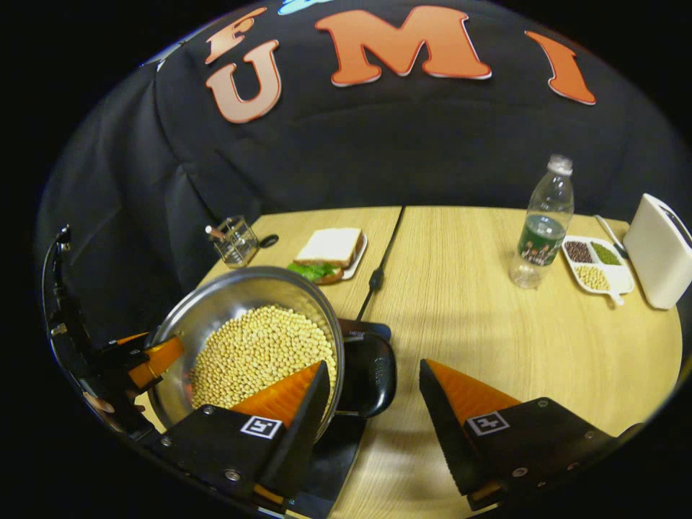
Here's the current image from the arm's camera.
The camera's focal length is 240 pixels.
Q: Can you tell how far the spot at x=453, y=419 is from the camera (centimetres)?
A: 6.3 cm
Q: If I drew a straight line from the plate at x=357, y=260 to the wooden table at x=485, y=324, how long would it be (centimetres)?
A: 21.5 cm
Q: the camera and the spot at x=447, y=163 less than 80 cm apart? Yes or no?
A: yes
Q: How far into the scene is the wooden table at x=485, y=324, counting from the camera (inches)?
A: 8.3 in
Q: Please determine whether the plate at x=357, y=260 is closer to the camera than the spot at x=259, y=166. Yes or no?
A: yes
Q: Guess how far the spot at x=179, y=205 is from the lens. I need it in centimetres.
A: 70.8 cm
